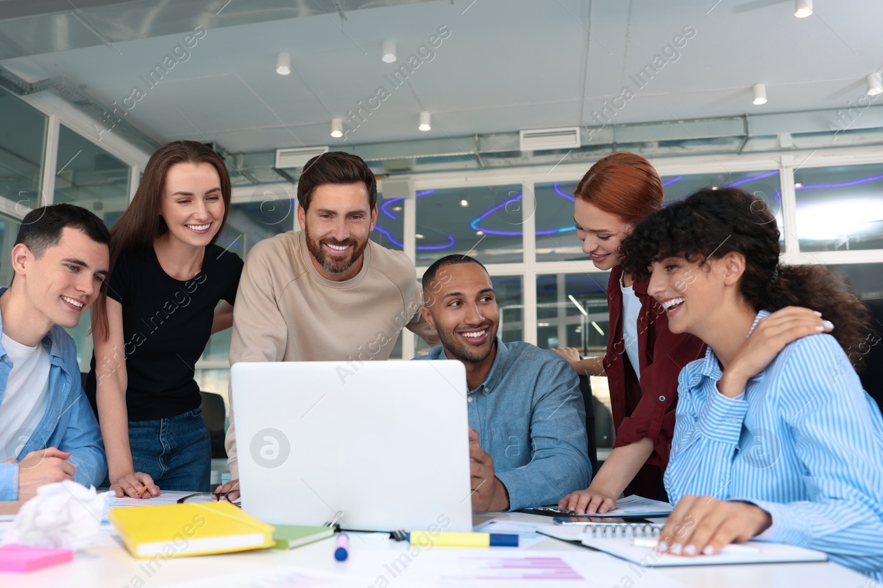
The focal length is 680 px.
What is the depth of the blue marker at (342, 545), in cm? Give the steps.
Opposite edges: (344, 533), (340, 561)
Real span across the line of sight ~ 3.9 cm
Span in the image = sqrt((344 - 340)**2 + (561 - 533)**2) = 28 px
Depth = focal length * real span / span in the image = 680 * 3.9 / 28 = 94.7 cm
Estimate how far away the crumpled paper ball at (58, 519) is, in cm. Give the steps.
Opposite edges: (3, 542), (113, 493)
Real span across the line of sight ~ 16.1 cm
Span in the image = sqrt((113 - 3)**2 + (542 - 493)**2) = 120 px
Depth = focal length * real span / span in the image = 680 * 16.1 / 120 = 91.2 cm
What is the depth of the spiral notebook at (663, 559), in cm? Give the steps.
Opposite edges: (584, 545), (826, 554)
Real span across the line of sight ~ 32.6 cm
Span in the image = sqrt((826 - 584)**2 + (554 - 545)**2) = 242 px
Depth = focal length * real span / span in the image = 680 * 32.6 / 242 = 91.6 cm
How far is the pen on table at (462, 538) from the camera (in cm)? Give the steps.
Opposite edges: (408, 538), (518, 540)
Real span across the line of sight ~ 16.8 cm
Span in the image = sqrt((518 - 408)**2 + (540 - 538)**2) = 110 px
Depth = focal length * real span / span in the image = 680 * 16.8 / 110 = 103.9 cm
